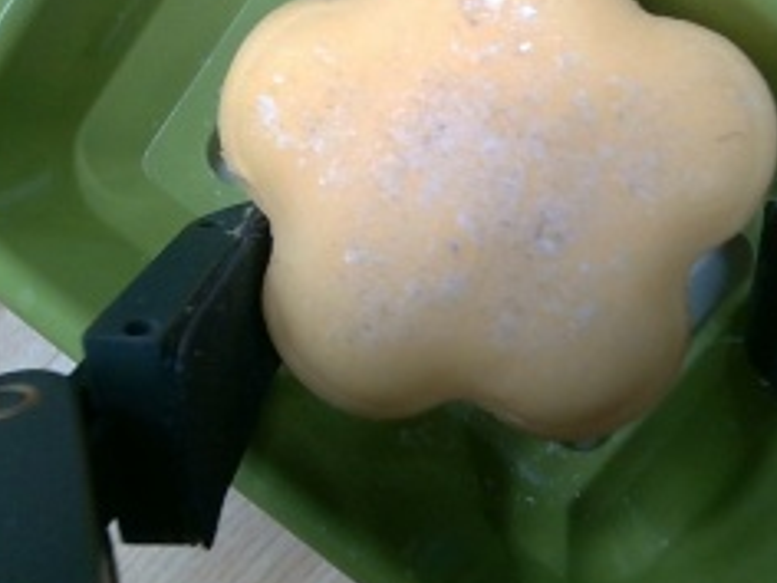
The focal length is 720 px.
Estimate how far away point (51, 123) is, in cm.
10.3
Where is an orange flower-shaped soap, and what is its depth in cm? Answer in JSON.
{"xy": [505, 153], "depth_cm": 7.0}
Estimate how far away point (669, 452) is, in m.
0.11
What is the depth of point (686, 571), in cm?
10.1
